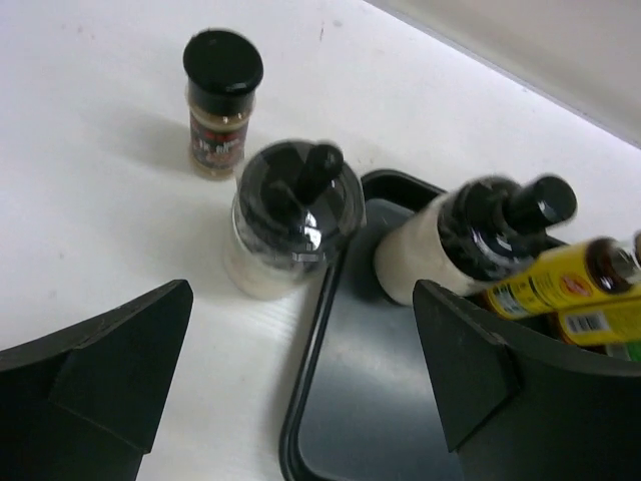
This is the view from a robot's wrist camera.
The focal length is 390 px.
Query: Give me the range from the camera to the squat beige jar at pixel x=290, y=225.
Result: Roughly 17.7 cm.
Query: Give me the range from the camera to pixel x=482, y=173.
Result: Roughly 36.5 cm.
Query: Give me the range from the camera to pixel x=154, y=328.
Result: Roughly 11.8 cm.
Query: Give me the range from the camera to pixel x=335, y=36.
Result: Roughly 36.4 cm.
Query: Give me the range from the camera to pixel x=608, y=25.
Result: Roughly 36.9 cm.
Query: Give me the range from the camera to pixel x=154, y=129.
Result: Roughly 28.9 cm.
Query: Does the camera see pixel x=123, y=152 from a shorter distance than pixel x=17, y=262?
Result: no
Query: need distance pixel x=482, y=173 to the squat beige jar at pixel x=290, y=225
Result: My estimate is 25.9 cm.
